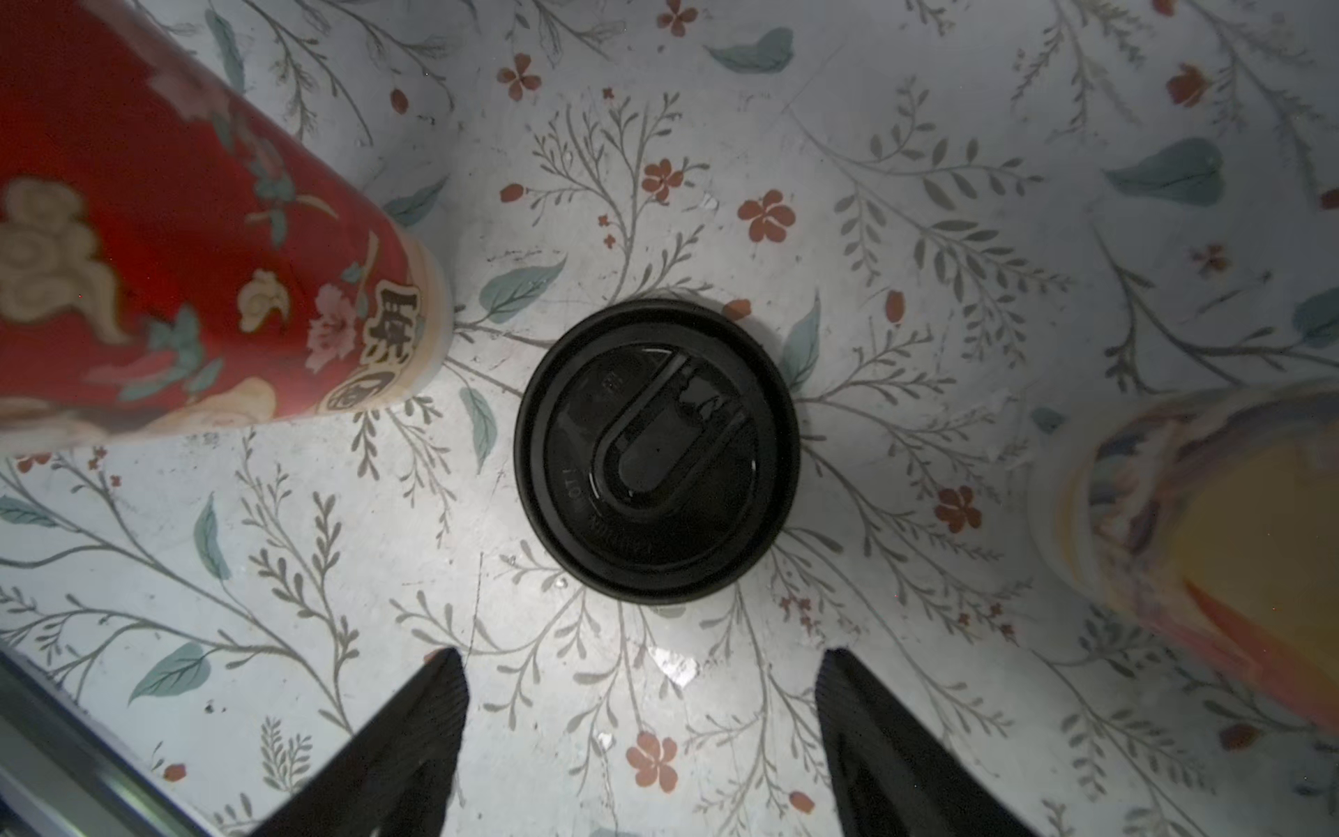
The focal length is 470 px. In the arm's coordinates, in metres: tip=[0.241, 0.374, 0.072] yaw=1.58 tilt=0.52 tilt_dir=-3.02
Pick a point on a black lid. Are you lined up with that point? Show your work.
Black lid: at (657, 450)
Spot straight below the gripper: (662, 600)
Offset right in the picture ≈ -0.001 m
Offset up in the picture ≈ 0.042 m
Picture right, in the arm's axes = (cos(yaw), sin(yaw)) = (cos(1.58), sin(1.58)) = (-0.009, 1.000)
Picture up, in the arm's axes = (-sin(yaw), cos(yaw)) = (-1.000, -0.009)
Move = offset right × picture right + offset up × picture up = -0.001 × (-0.009, 1.000) + 0.042 × (-1.000, -0.009) = (-0.042, -0.001) m
Target = tip + move = (0.241, 0.374) + (-0.042, -0.001) = (0.199, 0.373) m
Length of the move = √((-0.042)² + (-0.001)²) = 0.042 m
Lined up (within 0.02 m)? 0.042 ≥ 0.02, so no
